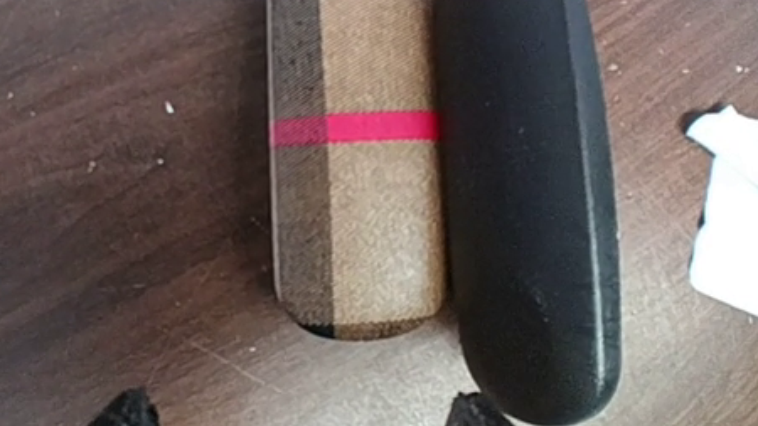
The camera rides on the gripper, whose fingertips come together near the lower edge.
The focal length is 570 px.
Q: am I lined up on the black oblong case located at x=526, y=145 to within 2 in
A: No.
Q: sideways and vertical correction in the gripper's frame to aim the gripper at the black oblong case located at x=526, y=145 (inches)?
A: Right: 2 in and up: 1 in.
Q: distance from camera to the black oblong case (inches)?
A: Around 6 in.
